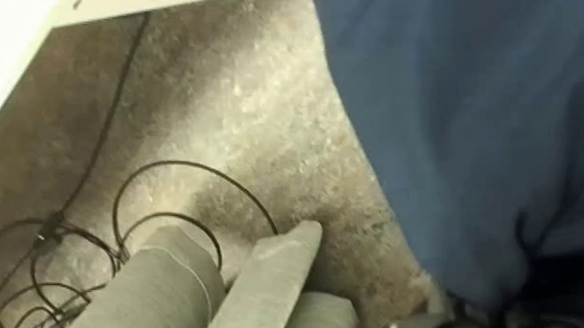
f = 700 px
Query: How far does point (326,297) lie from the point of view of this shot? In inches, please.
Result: 53.4 inches.
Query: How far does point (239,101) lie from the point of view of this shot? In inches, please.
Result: 54.6 inches.
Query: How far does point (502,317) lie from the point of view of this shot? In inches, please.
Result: 5.3 inches.
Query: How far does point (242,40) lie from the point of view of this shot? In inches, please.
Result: 53.1 inches.
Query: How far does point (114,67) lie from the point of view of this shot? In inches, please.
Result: 56.5 inches.
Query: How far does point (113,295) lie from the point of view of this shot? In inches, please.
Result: 45.8 inches.
